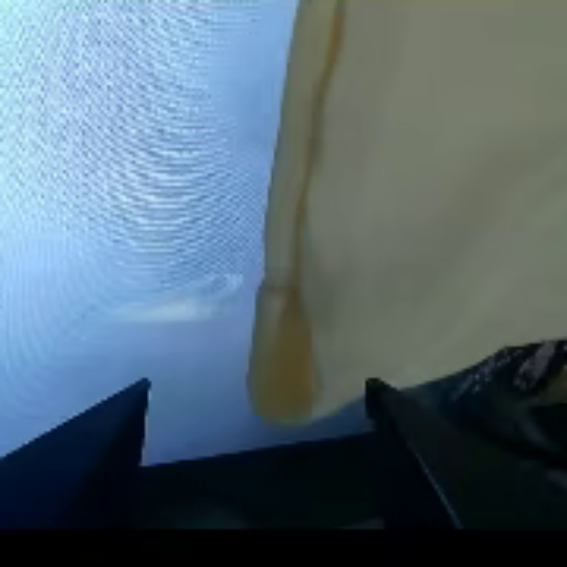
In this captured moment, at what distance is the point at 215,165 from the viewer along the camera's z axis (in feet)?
0.576

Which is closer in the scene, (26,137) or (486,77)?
(26,137)

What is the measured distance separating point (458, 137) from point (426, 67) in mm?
25

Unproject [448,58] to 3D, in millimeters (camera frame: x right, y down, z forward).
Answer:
(42, -58, 197)

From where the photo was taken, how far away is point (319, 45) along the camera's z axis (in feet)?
0.575

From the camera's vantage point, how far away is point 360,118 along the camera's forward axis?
0.191 m

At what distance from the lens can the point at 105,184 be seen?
16.1 centimetres

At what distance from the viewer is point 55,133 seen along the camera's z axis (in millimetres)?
151

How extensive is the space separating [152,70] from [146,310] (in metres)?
0.057

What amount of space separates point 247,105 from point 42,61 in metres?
0.049

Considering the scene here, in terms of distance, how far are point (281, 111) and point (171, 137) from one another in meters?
0.029

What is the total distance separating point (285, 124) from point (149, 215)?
0.131 feet

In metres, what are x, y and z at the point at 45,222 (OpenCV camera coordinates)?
(-0.050, -0.013, 0.157)

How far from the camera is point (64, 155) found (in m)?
0.153

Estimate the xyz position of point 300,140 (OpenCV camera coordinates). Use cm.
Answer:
(0.4, -3.5, 18.5)

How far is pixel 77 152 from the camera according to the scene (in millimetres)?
155

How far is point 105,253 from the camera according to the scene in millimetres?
168

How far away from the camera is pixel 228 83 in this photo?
0.169 metres

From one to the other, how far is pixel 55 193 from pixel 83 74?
0.025 metres
